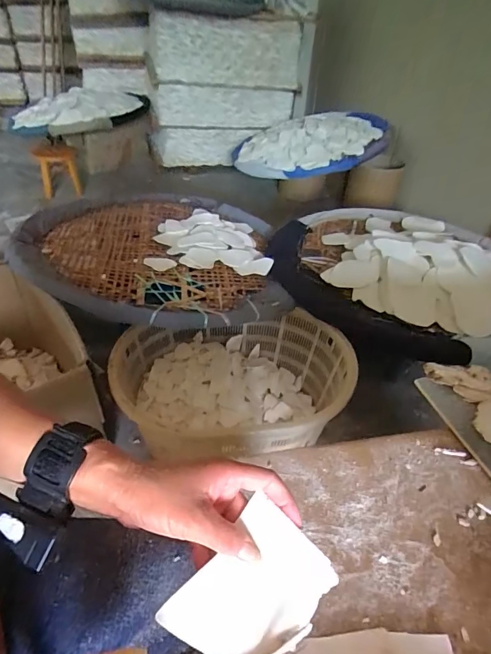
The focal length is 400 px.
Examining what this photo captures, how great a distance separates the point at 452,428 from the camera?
0.484 meters

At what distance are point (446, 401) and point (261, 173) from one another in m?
2.056

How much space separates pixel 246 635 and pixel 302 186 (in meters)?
2.230

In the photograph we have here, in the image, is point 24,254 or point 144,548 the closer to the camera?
point 144,548

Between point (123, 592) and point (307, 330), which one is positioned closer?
point (123, 592)

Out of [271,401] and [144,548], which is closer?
[144,548]

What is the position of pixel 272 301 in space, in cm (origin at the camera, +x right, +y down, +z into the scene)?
(7.3, -6.8, 106.8)

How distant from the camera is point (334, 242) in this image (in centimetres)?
137.0

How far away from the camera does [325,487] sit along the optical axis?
0.435 m

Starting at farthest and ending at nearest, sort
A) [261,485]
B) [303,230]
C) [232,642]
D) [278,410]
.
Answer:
[303,230], [278,410], [261,485], [232,642]

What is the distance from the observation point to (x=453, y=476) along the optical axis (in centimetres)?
44.1

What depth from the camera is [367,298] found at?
1.140m

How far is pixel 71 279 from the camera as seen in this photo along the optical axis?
1086mm

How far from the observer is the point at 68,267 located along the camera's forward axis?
112.4 centimetres

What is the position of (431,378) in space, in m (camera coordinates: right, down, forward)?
(0.245, 0.067, 0.532)

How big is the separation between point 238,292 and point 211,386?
11.04 inches

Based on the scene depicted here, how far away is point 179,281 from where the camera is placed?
45.63 inches

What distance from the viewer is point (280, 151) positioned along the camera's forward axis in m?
2.381

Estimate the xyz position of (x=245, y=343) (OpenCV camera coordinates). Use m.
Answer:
(-0.001, 0.048, 1.207)

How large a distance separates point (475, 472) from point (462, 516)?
0.057m

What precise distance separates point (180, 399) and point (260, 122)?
2.232m

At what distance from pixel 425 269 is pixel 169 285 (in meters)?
0.718

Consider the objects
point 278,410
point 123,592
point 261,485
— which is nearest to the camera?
point 261,485
